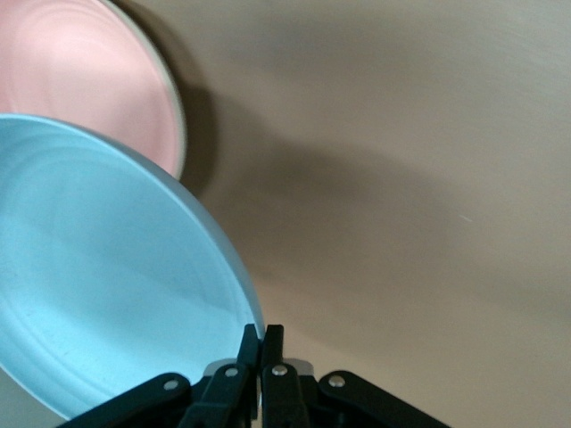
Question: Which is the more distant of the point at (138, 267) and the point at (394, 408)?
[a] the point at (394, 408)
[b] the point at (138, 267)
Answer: b

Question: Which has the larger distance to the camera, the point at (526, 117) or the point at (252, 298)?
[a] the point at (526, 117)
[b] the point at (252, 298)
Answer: a

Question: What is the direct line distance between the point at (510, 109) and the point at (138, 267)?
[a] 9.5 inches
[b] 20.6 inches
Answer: a

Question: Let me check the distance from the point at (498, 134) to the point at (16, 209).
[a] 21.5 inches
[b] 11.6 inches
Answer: b

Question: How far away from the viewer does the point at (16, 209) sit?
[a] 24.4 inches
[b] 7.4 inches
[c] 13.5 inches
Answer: b

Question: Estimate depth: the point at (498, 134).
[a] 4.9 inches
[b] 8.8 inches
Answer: b

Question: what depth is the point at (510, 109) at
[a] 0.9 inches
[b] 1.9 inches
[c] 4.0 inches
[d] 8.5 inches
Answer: d

